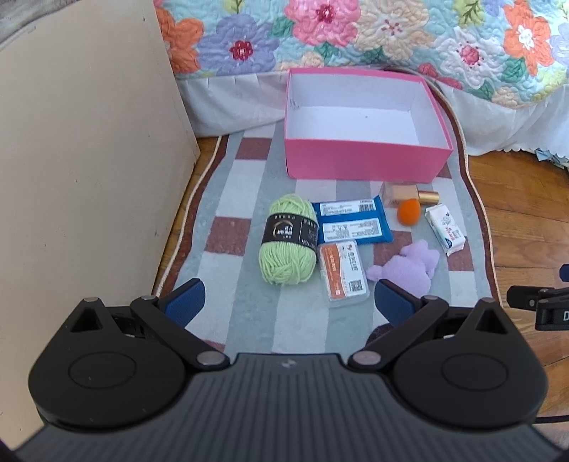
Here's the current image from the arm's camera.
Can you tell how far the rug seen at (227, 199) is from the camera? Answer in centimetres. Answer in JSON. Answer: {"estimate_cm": 46.2}
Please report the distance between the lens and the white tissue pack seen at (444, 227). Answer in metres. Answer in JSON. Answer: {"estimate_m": 0.389}
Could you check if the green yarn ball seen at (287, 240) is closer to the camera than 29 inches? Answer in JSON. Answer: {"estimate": true}
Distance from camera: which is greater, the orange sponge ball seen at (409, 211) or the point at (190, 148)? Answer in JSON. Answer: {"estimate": "point at (190, 148)"}
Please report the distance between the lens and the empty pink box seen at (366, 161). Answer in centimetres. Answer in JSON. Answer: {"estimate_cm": 41.9}
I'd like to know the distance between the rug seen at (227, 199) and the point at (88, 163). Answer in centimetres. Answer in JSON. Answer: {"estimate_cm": 26.3}
